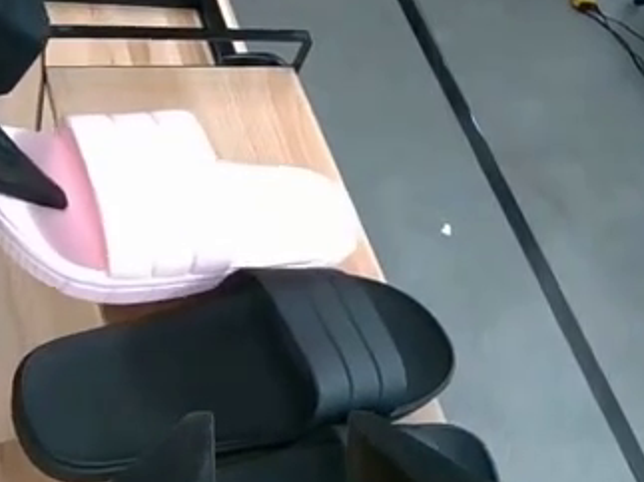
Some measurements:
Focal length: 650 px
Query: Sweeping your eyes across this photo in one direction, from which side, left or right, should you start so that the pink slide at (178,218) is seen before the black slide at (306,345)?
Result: Left
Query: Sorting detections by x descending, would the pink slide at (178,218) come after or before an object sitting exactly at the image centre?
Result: After
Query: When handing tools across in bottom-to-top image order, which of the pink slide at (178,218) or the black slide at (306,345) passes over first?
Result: The black slide
